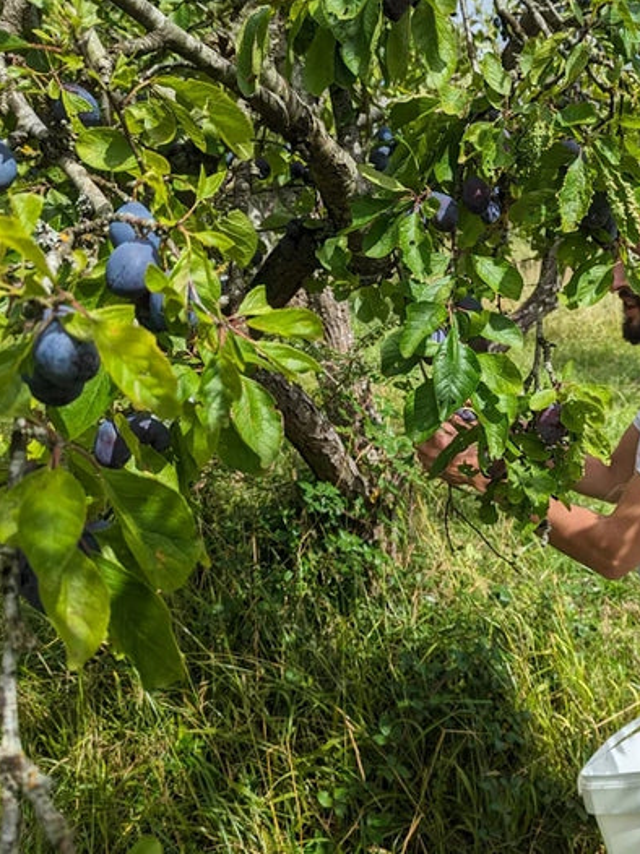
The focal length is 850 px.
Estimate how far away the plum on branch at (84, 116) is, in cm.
122.5
